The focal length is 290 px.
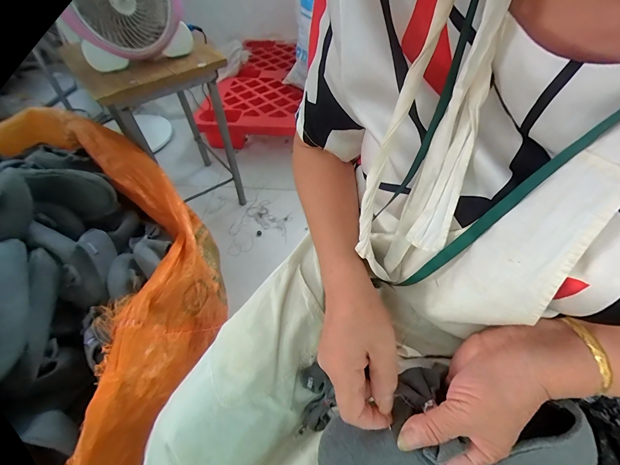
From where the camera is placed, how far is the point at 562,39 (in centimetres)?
14.2

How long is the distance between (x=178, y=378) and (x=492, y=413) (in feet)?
1.513

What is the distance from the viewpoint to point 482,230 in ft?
0.645

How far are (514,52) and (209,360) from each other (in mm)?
385

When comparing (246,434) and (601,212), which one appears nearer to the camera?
(601,212)

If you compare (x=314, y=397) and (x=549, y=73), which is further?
(x=314, y=397)

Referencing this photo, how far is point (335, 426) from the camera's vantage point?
27.0cm

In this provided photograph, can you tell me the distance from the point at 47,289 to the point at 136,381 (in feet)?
0.905

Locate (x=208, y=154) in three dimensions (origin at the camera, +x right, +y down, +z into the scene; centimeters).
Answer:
(-43.9, -33.8, 126.8)

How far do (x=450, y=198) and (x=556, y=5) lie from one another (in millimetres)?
106

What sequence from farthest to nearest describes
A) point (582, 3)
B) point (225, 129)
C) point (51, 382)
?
point (225, 129), point (51, 382), point (582, 3)

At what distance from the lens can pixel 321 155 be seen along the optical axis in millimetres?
353

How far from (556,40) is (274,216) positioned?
969 millimetres

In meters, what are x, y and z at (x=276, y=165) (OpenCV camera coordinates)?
(-0.143, -0.292, 1.266)

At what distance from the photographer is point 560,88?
0.135 meters

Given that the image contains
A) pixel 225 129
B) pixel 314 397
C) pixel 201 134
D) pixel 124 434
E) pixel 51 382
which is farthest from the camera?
pixel 201 134

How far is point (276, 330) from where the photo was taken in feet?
1.171

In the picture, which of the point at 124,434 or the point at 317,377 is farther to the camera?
the point at 124,434

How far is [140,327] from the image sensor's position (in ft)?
1.420

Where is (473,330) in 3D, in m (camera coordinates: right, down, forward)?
(0.152, 0.091, 0.273)

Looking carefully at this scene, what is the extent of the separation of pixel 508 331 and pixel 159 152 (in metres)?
1.587

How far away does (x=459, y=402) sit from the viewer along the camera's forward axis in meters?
0.230

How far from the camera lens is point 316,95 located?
30.0 centimetres
